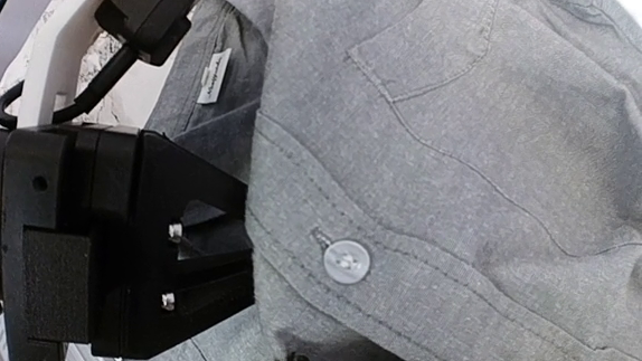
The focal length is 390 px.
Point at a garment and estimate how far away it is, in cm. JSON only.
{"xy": [444, 70], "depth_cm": 14.6}
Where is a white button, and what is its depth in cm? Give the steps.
Position in the image: (347, 260)
Edge pixels: (346, 240), (346, 283)
Apparent size = 283 - 240 = 43 px
Physical size ≈ 1.4 cm
Depth = focal length * physical size / apparent size = 390 * 1.4 / 43 = 12.7 cm
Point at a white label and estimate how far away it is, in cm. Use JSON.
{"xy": [213, 78], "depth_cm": 21.3}
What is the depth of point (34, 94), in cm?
8.6
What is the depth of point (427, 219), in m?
0.129
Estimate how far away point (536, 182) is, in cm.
12.9
